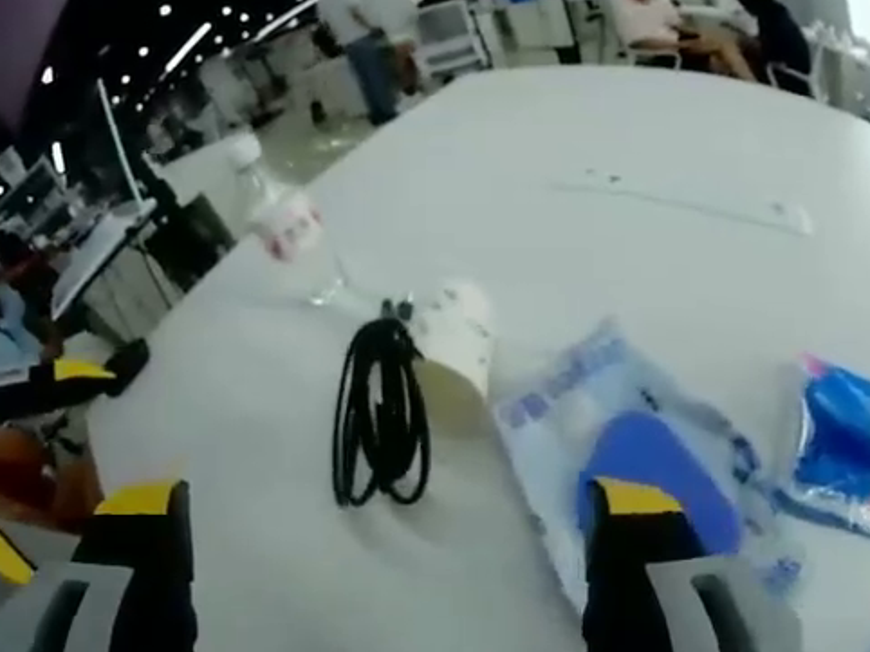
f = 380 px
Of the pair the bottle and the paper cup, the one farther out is the bottle.
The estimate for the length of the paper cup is 10 cm.
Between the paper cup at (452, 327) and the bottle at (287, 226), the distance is 18 cm.
